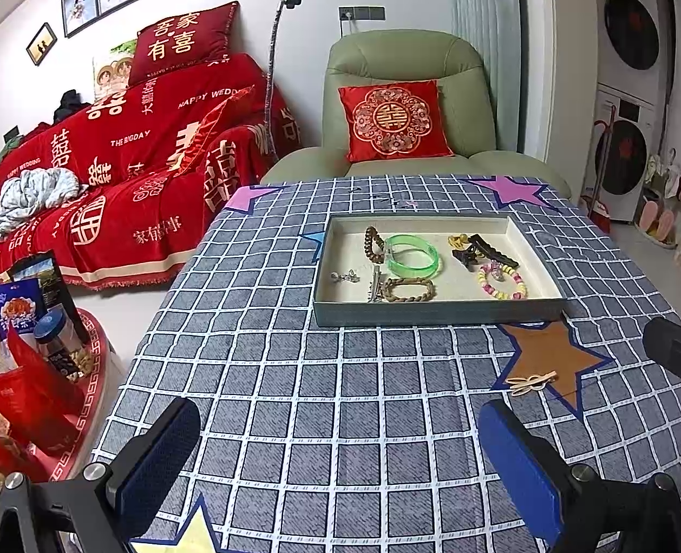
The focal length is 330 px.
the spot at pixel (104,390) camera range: 54.7 centimetres
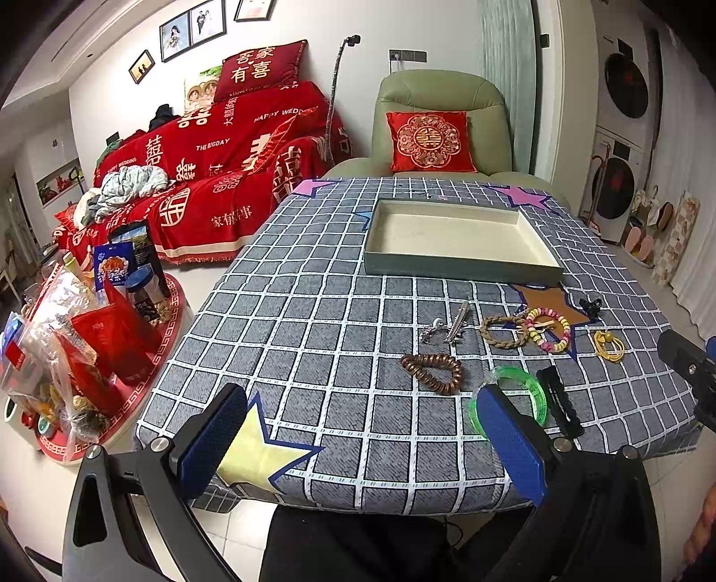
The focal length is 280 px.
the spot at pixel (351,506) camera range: 17.4 centimetres
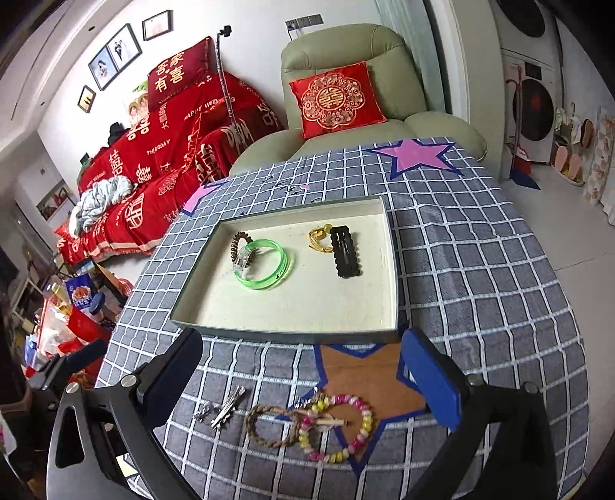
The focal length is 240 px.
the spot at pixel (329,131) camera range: 95.6 centimetres
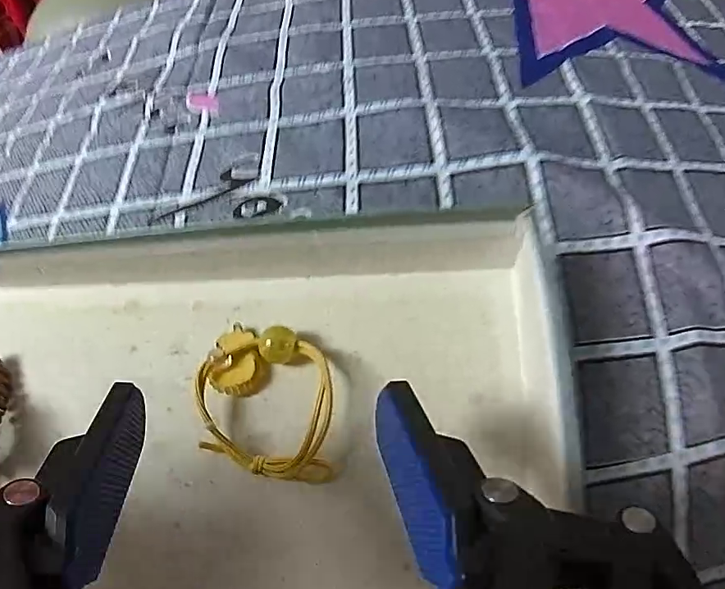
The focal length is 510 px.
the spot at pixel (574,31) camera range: 25.0 centimetres
